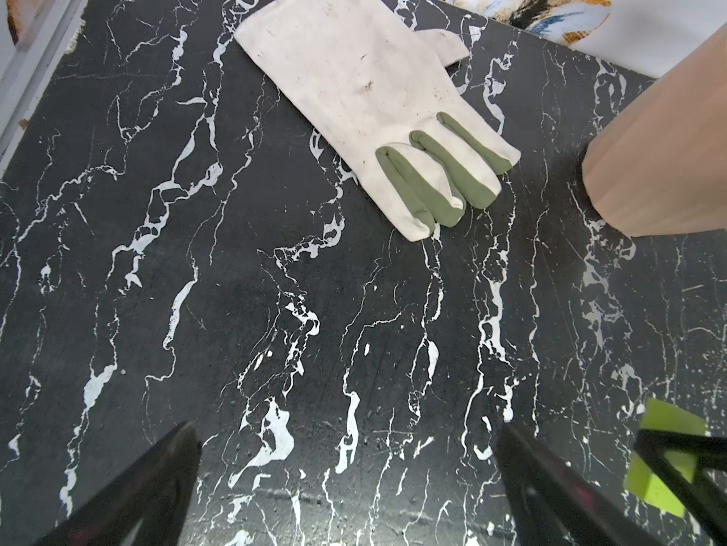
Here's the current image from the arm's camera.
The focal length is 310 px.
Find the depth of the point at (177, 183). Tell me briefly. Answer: Estimated at 23.7 cm.
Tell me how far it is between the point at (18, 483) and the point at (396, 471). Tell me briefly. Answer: 24.5 cm
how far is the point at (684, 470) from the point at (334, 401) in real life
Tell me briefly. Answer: Looks like 21.4 cm.
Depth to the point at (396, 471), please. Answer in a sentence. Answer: I'd estimate 23.0 cm.
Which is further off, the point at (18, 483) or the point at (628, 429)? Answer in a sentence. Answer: The point at (628, 429) is more distant.
